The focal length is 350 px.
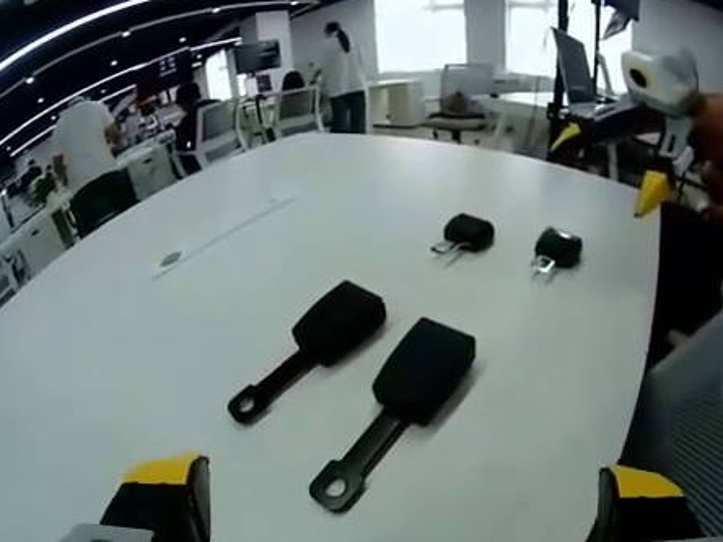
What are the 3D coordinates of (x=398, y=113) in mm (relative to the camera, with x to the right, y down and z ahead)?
(382, -1844, 3714)

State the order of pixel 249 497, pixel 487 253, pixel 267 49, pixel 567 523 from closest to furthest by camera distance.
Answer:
pixel 567 523
pixel 249 497
pixel 487 253
pixel 267 49

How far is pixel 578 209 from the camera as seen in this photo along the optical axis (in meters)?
0.459

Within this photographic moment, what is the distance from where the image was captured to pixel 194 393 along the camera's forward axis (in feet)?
0.854

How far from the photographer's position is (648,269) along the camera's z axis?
319 millimetres

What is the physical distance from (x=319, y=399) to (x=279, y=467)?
0.062 meters

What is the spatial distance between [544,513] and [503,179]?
0.548 metres

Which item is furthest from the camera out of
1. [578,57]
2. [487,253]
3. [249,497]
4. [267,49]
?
[267,49]

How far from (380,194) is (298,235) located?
0.527 feet

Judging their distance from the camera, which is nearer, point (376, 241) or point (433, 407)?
point (433, 407)

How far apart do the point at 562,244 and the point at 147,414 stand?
18.10 inches

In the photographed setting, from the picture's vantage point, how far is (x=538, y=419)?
0.202 meters

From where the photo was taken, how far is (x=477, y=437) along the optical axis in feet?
0.658

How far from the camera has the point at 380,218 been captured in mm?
475

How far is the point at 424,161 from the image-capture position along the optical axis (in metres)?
0.688

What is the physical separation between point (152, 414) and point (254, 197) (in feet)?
1.508

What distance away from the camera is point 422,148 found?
0.774 m

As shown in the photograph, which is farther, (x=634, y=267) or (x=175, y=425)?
(x=634, y=267)

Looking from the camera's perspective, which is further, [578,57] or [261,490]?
[578,57]

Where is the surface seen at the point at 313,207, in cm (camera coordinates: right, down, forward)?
(-7.7, -10.1, 53.9)

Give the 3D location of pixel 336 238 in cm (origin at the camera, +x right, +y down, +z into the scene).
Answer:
(-3.3, -4.2, 44.4)

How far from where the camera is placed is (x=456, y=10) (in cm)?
343.9

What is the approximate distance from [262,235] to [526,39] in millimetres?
4334
